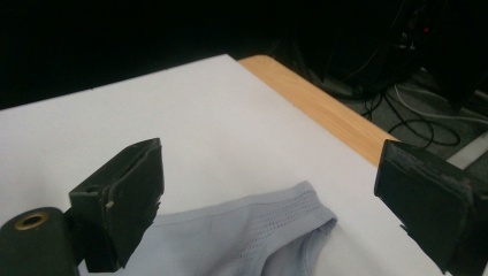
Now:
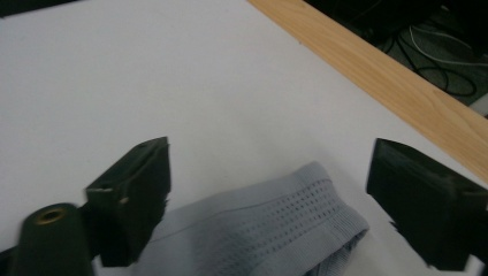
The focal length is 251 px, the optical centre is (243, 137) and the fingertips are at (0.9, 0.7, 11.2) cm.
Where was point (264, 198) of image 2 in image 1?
[275, 200]
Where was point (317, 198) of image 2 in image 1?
[306, 200]
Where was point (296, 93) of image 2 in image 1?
[292, 141]
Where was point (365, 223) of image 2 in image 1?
[334, 215]
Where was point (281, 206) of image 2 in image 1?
[285, 204]
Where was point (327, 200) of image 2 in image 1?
[312, 202]
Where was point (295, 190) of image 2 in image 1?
[294, 196]
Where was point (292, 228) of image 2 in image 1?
[291, 216]
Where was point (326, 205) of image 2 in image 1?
[312, 204]
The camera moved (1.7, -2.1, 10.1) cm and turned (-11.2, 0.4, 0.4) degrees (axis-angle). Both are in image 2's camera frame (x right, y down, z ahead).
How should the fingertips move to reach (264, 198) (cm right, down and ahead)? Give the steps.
In image 1: (275, 200)
Lens distortion: small
With the camera's turn undone = (275, 200) rotated by (11.2, -0.4, -0.4) degrees = (273, 149)
Parallax in y = 149 − 198 = -49 px
Pixels from centre = 149 − 137 = 12 px
Depth = (focal length × move down − pixels from centre × move ahead) / parallax = (251 × (-2.1) − 12 × 10.1) / (-49) = (-527.1 − 121.2) / (-49) = -648.3 / (-49) = 13.2 cm
Right of the camera = (x − centre x) × depth / focal length = (264 − 243) × 13.2 / 251 = 1.1 cm
Down from the camera = (y − centre y) × depth / focal length = (198 − 137) × 13.2 / 251 = 3.2 cm
From the fingertips = (right, down, depth) − fingertips = (1.1, 3.2, 13.2) − (0.9, 0.7, 11.2) = (0.2, 2.5, 2.0) cm
Between the fingers? no
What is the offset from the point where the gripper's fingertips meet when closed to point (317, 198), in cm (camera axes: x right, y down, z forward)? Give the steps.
In image 1: (306, 200)
Lens distortion: small
With the camera's turn undone = (306, 200) rotated by (11.2, -0.4, -0.4) degrees = (303, 149)
Parallax in y = 149 − 198 = -49 px
Pixels from centre = 149 − 137 = 12 px
Depth = (focal length × move down − pixels from centre × move ahead) / parallax = (251 × (-2.1) − 12 × 10.1) / (-49) = (-527.1 − 121.2) / (-49) = -648.3 / (-49) = 13.2 cm
Right of the camera = (x − centre x) × depth / focal length = (317 − 243) × 13.2 / 251 = 3.9 cm
Down from the camera = (y − centre y) × depth / focal length = (198 − 137) × 13.2 / 251 = 3.2 cm
From the fingertips = (right, down, depth) − fingertips = (3.9, 3.2, 13.2) − (0.9, 0.7, 11.2) = (3.0, 2.5, 2.0) cm
Between the fingers? no
